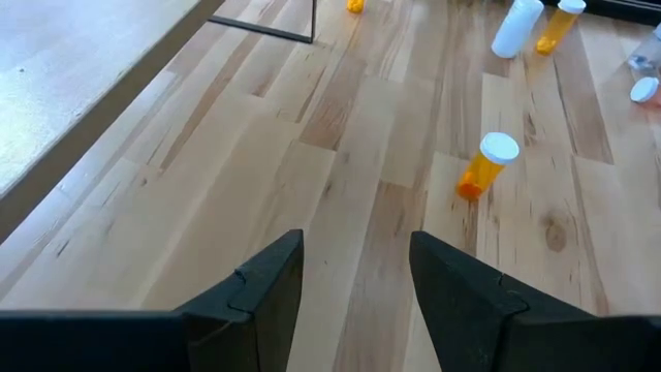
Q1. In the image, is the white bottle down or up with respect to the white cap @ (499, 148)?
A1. Up.

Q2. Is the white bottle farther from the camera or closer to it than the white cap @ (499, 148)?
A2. Farther.

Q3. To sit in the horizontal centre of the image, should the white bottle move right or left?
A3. Left.

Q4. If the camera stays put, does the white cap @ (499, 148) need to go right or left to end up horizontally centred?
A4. Left.

